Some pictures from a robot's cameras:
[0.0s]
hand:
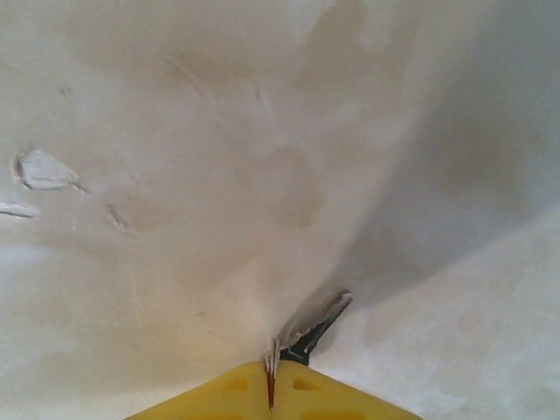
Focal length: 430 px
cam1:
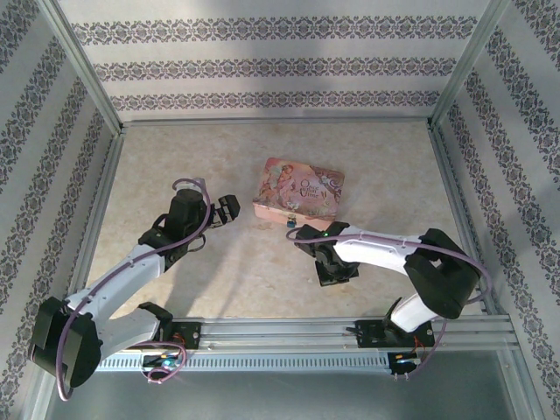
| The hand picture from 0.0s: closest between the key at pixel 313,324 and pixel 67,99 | pixel 67,99 |
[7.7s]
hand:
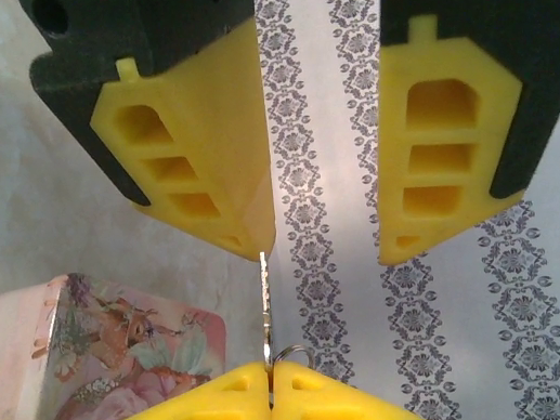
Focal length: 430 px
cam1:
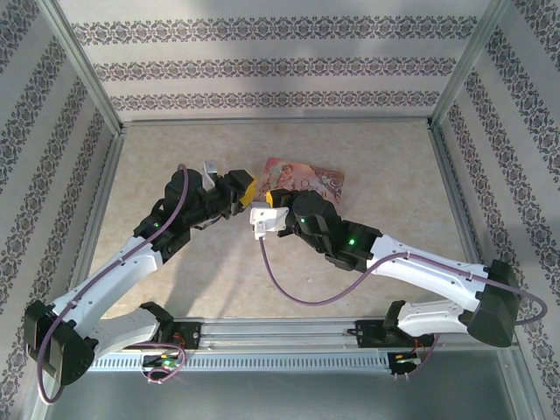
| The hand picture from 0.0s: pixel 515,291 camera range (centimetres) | 10.9 |
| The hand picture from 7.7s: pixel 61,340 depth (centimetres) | 24.7 |
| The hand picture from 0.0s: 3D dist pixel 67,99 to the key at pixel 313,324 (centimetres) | 6.7 |
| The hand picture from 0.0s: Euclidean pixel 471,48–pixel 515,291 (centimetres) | 6.3 |
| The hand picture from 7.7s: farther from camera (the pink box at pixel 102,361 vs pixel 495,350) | pixel 495,350 |
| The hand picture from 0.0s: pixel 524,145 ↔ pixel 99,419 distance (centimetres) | 11.0 |
